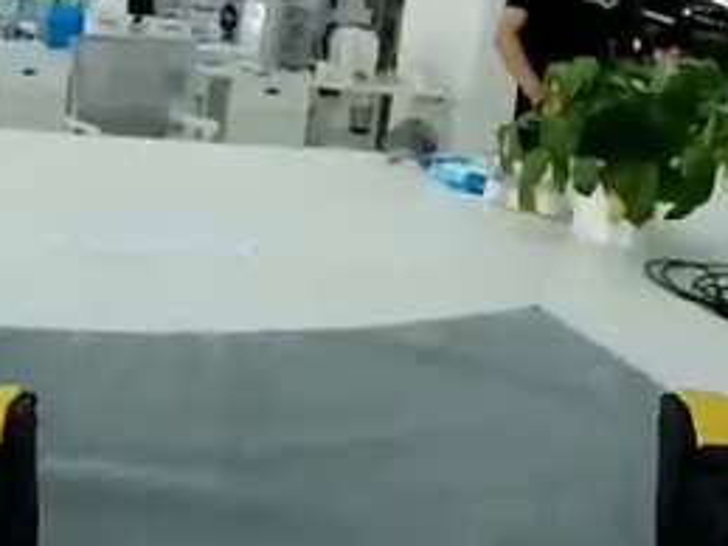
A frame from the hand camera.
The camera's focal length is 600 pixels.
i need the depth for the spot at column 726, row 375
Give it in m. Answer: 0.506
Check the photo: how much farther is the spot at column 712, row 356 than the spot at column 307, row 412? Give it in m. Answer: 0.133
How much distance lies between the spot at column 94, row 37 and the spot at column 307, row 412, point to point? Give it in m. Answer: 2.445
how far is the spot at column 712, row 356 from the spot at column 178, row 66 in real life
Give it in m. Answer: 2.612
